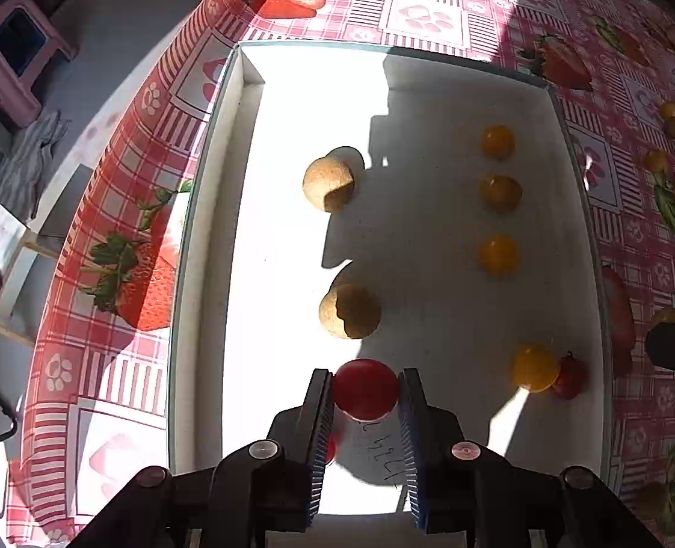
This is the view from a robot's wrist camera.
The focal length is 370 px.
point column 358, row 30 observed depth (inches): 10
closer: the white tray at column 206, row 211 or point column 638, row 138: white tray at column 206, row 211
the red cherry tomato at column 366, row 388 depth (from camera) (inches): 4
